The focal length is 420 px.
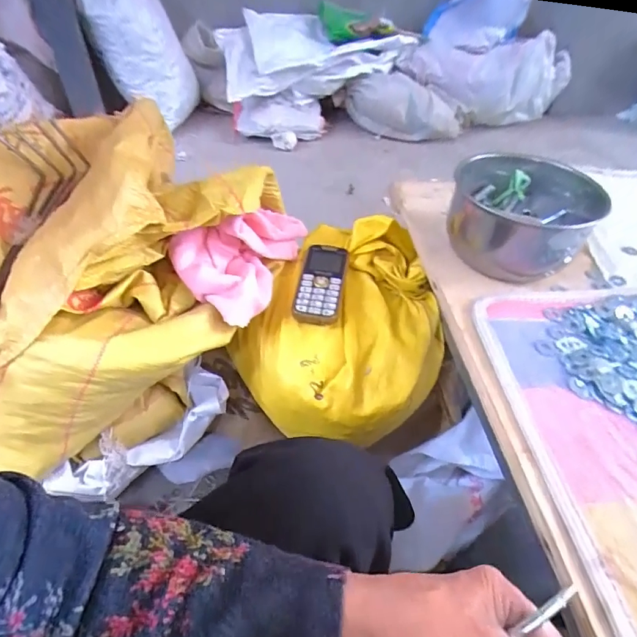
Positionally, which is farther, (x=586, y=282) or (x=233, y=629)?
(x=586, y=282)

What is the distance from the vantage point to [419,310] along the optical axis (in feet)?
1.879

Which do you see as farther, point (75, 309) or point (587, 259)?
point (587, 259)

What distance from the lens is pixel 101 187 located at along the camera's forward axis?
430mm

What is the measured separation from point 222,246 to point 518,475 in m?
0.404

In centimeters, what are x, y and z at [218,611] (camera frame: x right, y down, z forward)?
(-6.0, 17.5, 25.2)

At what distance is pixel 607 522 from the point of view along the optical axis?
307 mm

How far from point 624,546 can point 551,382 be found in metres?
0.142

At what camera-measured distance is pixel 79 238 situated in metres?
0.404

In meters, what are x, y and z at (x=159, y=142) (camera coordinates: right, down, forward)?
(-0.259, -0.288, 0.689)

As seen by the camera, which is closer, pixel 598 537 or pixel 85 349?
pixel 598 537

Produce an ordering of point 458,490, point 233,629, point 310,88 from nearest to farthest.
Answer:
point 233,629, point 458,490, point 310,88

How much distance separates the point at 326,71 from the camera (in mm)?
2060

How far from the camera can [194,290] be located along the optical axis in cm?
49.2

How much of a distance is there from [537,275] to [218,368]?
41.7 cm

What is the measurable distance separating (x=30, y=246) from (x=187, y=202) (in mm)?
170

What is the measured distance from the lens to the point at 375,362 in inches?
20.07

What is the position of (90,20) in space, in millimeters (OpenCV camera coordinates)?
(-712, -931, 1318)

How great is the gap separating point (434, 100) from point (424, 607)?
8.807 ft

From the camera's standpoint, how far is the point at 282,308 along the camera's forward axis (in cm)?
54.1

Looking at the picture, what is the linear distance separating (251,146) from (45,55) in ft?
2.581

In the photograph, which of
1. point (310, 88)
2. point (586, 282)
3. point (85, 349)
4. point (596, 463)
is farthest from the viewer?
point (310, 88)

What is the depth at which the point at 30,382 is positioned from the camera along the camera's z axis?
431 millimetres
